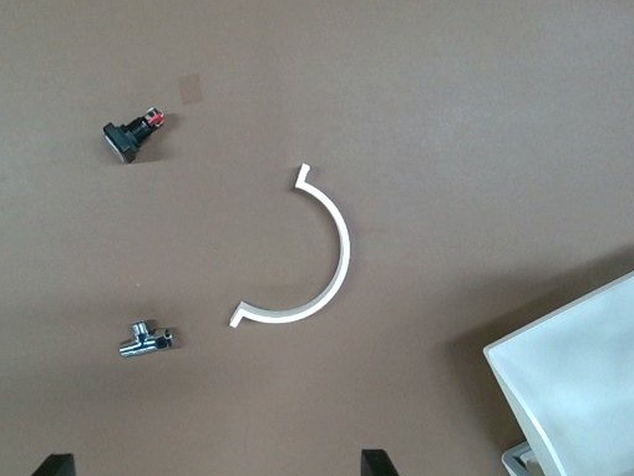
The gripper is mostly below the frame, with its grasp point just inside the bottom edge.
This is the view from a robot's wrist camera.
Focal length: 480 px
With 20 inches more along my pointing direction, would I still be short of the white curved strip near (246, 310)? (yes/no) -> no
